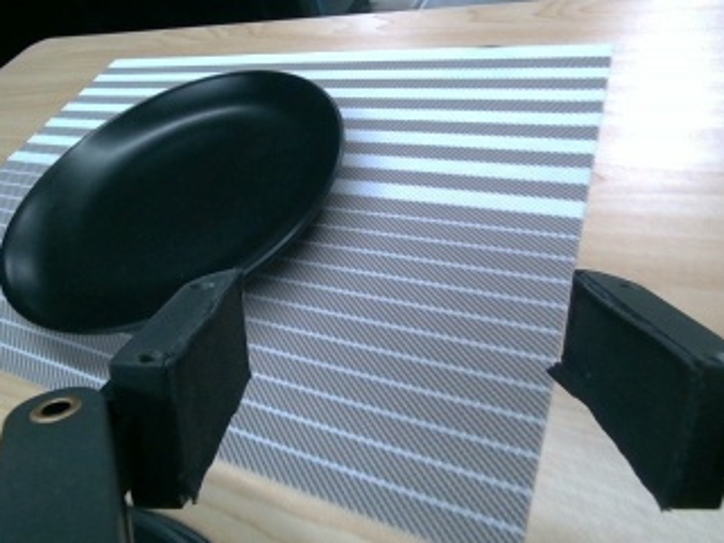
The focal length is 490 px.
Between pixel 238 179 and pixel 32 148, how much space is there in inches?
9.10

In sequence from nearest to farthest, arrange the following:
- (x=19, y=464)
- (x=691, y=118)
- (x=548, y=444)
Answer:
(x=19, y=464), (x=548, y=444), (x=691, y=118)

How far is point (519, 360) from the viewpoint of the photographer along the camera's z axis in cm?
19.4

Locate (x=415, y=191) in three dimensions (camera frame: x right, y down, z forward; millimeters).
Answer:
(29, -44, 268)

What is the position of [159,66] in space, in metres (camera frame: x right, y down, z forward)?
(-0.186, -0.188, 0.450)

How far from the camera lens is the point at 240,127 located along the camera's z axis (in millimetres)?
335

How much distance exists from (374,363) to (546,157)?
0.471 ft

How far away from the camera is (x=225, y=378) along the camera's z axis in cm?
8.7

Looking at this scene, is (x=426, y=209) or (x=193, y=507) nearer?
(x=193, y=507)

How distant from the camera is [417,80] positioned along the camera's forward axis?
1.088 feet

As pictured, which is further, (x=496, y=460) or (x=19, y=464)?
(x=496, y=460)

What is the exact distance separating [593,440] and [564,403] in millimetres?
15

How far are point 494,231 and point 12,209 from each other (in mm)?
345

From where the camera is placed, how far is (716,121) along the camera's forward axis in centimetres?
24.3

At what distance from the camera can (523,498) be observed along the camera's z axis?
0.541 ft

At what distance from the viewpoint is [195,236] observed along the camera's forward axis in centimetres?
28.6

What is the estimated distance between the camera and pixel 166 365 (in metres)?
0.067

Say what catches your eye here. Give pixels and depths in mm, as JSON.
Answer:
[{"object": "plate", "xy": [168, 193], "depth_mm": 317}, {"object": "placemat", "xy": [453, 170], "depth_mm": 270}]
